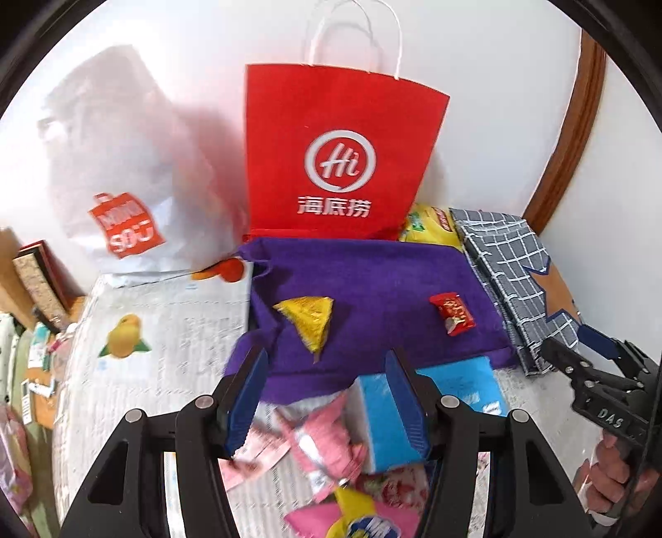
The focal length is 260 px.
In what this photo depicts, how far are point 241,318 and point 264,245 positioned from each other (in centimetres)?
10.9

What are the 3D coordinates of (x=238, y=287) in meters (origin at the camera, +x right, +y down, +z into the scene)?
(-0.120, 0.000, 0.330)

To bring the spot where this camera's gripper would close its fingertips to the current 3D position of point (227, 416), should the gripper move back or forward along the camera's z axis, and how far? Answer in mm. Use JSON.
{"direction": "back", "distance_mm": 63}

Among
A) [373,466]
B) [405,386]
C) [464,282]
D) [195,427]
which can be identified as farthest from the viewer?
[464,282]

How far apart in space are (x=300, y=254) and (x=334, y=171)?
12.9cm

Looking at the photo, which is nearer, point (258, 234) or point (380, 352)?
point (380, 352)

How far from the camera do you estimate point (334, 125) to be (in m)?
0.242

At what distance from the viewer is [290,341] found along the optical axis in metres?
0.283

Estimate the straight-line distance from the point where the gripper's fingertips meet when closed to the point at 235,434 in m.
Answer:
0.070

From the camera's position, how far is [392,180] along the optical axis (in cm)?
30.3

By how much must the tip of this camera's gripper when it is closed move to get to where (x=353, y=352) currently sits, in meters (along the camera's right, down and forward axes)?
(0.030, 0.039, 0.153)

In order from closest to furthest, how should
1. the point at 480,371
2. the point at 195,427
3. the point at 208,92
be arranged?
the point at 195,427 < the point at 480,371 < the point at 208,92

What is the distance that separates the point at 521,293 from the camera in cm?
36.1

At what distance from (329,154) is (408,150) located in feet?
0.324

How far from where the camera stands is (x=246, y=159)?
0.852 ft

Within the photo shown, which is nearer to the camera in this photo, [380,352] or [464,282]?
[380,352]

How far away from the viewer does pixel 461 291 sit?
360 mm

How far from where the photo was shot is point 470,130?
35.3 cm

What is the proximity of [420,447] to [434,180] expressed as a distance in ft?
1.600

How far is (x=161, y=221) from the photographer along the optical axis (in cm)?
24.2

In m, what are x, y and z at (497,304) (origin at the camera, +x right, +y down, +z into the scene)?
(0.280, 0.028, 0.351)

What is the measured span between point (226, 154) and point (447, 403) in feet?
1.332

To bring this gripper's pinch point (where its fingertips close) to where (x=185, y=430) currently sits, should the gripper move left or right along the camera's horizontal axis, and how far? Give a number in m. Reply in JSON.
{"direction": "left", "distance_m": 0.042}

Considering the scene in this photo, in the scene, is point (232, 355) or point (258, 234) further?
point (258, 234)

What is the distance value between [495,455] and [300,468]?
19.7 centimetres

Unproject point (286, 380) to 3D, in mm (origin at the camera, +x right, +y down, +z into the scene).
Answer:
(-37, 84, 220)

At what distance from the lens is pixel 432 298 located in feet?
1.132
